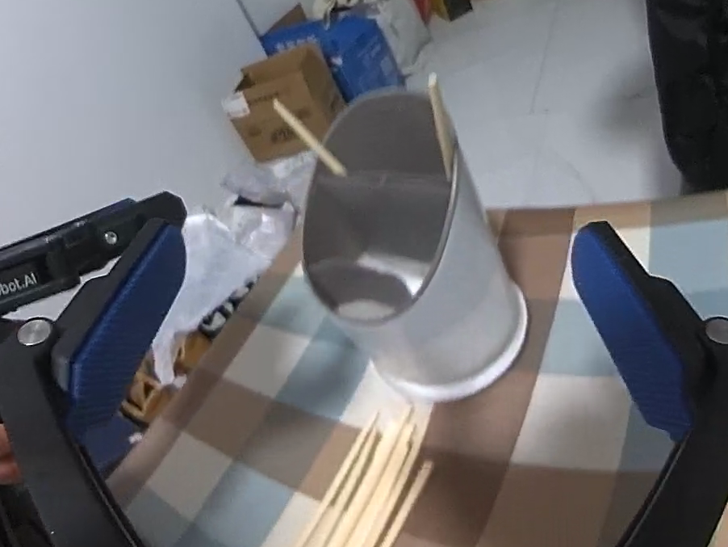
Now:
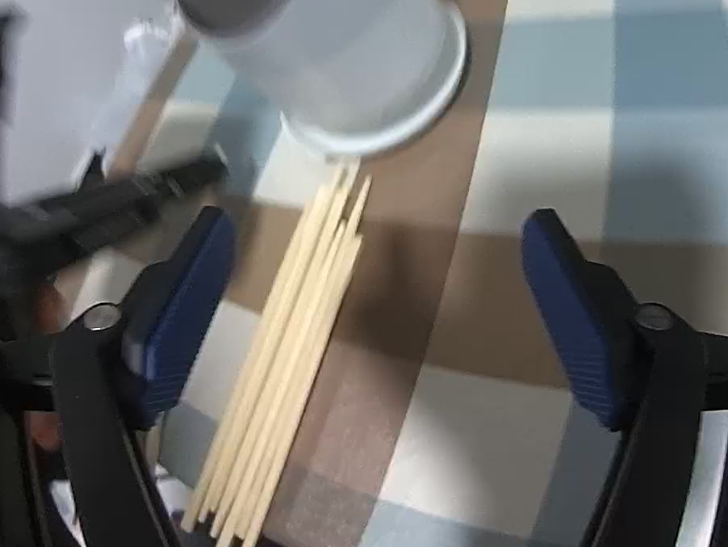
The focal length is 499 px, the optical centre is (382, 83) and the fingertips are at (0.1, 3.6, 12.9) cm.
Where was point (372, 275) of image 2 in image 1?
[438, 490]
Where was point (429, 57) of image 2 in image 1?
[500, 335]
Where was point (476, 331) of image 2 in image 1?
[519, 533]
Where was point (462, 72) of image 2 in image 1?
[522, 341]
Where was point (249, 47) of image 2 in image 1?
[365, 330]
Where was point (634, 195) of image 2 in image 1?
[646, 438]
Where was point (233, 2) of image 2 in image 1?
[356, 289]
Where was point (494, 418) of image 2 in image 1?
out of view
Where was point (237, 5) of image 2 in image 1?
[359, 291]
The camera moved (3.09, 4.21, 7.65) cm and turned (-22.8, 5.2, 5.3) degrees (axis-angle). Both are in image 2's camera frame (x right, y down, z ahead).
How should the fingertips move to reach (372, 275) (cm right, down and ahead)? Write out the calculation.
Match in image 1: (438, 490)
Lens distortion: too large to triangulate
Depth by eye ~ 21.7 cm
Right of the camera ~ -0.4 cm
Down from the camera ~ 8.8 cm
From the fingertips = (right, down, depth) - fingertips = (-0.4, 8.8, 21.7) - (0.1, 3.6, 12.9) = (-0.5, 5.2, 8.8) cm
Would closing now pinch that exact spot? no
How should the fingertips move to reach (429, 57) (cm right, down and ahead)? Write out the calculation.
Match in image 1: (500, 335)
Lens distortion: too large to triangulate
Depth by eye ~ 23.8 cm
Right of the camera = (x - centre x) * depth / focal length = (429 - 382) * 23.8 / 499 = 2.2 cm
Down from the camera = (y - centre y) * depth / focal length = (57 - 83) * 23.8 / 499 = -1.2 cm
From the fingertips = (right, down, depth) - fingertips = (2.2, -1.2, 23.8) - (0.1, 3.6, 12.9) = (2.1, -4.8, 10.9) cm
Would closing now pinch that exact spot? no
